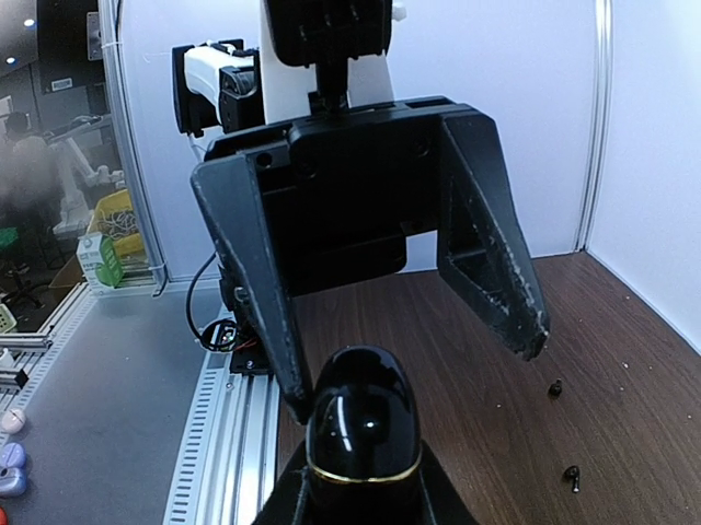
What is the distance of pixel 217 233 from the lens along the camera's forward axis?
94 mm

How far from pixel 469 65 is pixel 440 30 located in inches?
3.46

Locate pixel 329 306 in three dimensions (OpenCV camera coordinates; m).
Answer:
(-0.048, 0.084, 0.666)

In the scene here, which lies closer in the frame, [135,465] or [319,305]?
[135,465]

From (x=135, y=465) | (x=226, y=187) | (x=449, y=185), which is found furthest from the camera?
(x=135, y=465)

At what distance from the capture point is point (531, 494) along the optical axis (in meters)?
0.32

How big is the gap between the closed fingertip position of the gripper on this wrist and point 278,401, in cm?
41.6

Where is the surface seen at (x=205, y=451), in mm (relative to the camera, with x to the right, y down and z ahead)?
(-187, 238, 395)

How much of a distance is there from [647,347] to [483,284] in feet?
1.98

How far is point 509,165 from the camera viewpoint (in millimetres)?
732

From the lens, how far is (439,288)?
2.279 feet

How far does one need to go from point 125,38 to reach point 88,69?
0.17 meters

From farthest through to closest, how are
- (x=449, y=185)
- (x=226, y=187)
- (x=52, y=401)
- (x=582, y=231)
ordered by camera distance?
(x=582, y=231) → (x=52, y=401) → (x=449, y=185) → (x=226, y=187)

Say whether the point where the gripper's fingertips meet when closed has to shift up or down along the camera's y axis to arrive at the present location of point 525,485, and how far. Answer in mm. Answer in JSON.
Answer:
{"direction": "down", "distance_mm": 197}

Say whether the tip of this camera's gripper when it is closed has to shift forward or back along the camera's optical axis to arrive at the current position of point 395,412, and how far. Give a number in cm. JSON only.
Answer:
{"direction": "back", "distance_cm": 2.7}

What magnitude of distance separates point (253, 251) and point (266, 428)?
411 mm

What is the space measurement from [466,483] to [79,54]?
102.1 cm

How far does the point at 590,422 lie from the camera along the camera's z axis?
0.39 metres

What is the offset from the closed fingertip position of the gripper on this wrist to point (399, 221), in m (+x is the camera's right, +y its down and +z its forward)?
(0.016, -0.070, 0.054)

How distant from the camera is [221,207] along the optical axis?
9.7 cm

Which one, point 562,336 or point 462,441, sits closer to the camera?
point 462,441

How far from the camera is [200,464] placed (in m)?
0.38

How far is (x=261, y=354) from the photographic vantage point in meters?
0.54

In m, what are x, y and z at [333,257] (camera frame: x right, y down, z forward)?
(-0.009, -0.001, 0.144)

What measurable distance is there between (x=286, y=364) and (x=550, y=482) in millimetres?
414

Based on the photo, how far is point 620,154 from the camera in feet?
2.13

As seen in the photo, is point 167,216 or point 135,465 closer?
point 135,465
